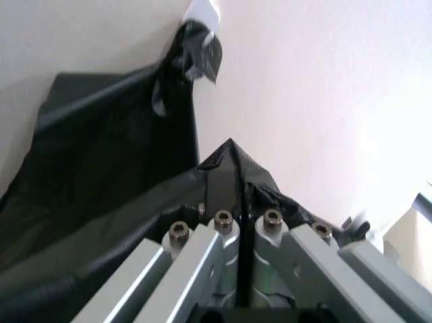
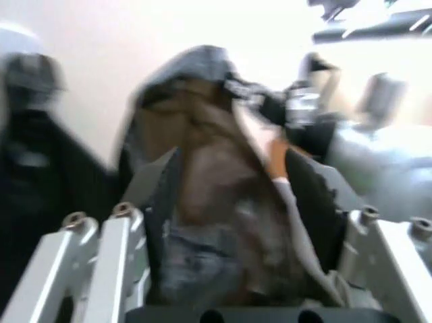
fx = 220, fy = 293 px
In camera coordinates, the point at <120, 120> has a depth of 46.5cm.
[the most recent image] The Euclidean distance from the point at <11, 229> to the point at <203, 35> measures 63.9cm.
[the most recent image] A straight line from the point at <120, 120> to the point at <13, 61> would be 18.7cm long.
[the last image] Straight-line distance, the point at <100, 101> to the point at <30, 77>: 13.1cm.
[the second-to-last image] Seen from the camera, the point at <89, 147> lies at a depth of 26.9cm.
